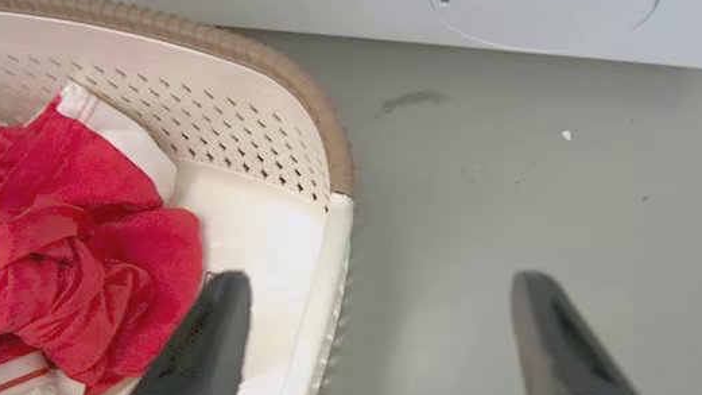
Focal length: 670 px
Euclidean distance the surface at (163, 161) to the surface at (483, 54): 21.7 cm
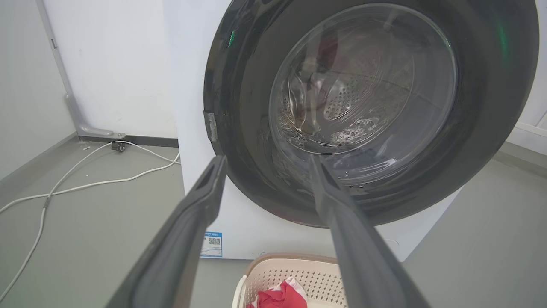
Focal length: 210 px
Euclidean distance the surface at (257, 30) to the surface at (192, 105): 15.2 cm
